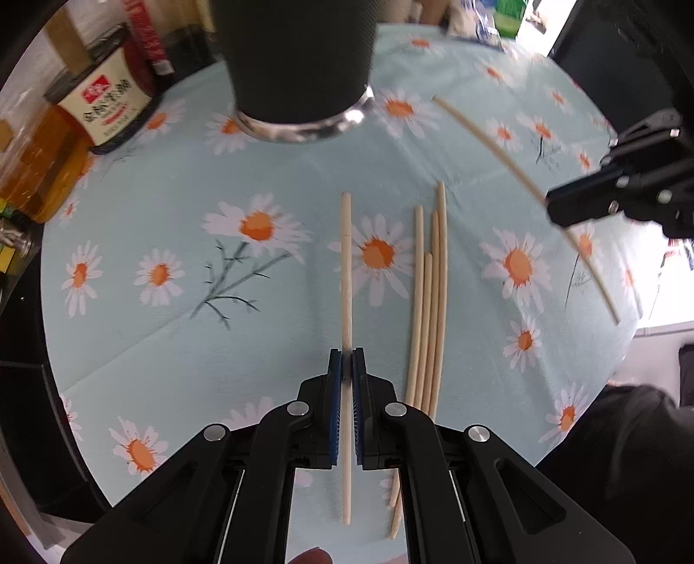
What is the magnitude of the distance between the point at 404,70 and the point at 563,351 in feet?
0.95

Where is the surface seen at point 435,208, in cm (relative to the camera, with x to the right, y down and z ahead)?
(5.8, -5.5, 16.6)

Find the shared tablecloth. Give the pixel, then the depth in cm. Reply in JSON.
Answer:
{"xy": [173, 347], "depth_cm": 13.8}

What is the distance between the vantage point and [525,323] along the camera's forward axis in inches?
6.14

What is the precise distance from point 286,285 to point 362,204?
6.8 centimetres

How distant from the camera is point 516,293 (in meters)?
0.16

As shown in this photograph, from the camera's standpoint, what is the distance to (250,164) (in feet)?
0.54

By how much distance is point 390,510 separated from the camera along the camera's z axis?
12.8cm

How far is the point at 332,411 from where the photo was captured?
80mm

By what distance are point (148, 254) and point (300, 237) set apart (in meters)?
0.11

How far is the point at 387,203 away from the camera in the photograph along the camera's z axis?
16.4 centimetres

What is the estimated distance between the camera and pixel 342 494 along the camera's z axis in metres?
0.13

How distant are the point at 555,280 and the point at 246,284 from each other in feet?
0.73

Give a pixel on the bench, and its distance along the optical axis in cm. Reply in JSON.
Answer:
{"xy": [130, 347], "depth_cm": 13.5}

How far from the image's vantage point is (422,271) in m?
0.15

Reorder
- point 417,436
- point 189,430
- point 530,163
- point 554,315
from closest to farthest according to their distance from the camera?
point 417,436 < point 189,430 < point 554,315 < point 530,163

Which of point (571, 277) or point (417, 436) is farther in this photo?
point (571, 277)

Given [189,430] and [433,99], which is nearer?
[189,430]

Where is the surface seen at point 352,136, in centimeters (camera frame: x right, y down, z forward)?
(0.3, -11.2, 17.3)

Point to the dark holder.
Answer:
(299, 61)
